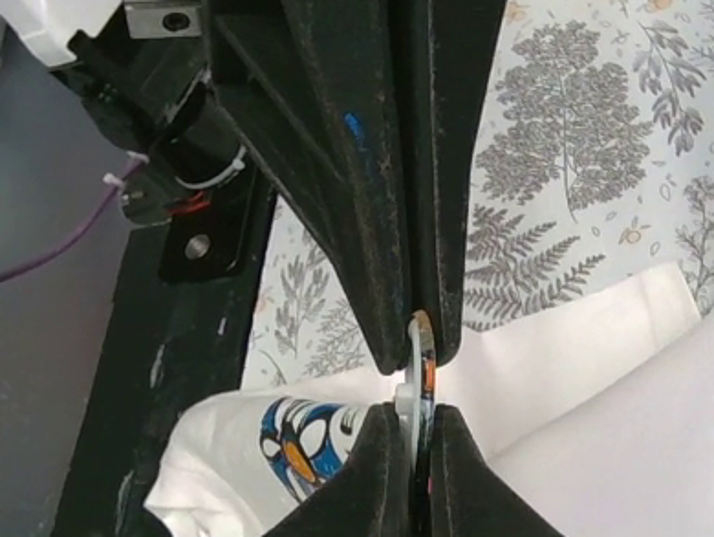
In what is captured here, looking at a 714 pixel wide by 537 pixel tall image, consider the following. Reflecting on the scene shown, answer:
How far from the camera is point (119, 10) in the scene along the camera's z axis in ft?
1.456

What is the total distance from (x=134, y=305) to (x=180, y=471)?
172 mm

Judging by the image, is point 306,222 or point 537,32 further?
point 537,32

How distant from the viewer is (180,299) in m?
0.519

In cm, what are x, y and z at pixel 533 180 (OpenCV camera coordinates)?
(10.7, -5.3, 43.2)

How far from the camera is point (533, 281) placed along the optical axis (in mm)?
398

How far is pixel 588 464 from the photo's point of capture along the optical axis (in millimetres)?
328

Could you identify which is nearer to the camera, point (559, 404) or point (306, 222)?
point (306, 222)

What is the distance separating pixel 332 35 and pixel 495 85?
15.20 inches

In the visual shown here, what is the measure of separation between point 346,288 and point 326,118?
3.9cm

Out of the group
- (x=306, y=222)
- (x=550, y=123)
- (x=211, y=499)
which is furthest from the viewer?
(x=550, y=123)

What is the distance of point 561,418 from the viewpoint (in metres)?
0.346

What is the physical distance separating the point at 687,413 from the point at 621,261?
9.3 cm

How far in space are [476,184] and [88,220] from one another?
0.329 meters

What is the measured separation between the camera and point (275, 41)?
152mm

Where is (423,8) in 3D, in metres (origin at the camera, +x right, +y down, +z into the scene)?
(0.011, -0.043, 0.123)

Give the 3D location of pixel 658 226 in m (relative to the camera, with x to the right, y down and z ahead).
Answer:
(0.164, -0.023, 0.380)

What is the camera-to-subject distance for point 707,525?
0.972 ft

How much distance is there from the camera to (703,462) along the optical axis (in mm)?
310

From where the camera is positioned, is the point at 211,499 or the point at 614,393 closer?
the point at 614,393

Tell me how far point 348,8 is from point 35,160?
2.126ft

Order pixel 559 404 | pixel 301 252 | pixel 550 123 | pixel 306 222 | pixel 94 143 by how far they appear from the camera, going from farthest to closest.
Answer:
pixel 94 143
pixel 301 252
pixel 550 123
pixel 559 404
pixel 306 222

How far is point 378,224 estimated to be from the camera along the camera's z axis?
0.133 metres
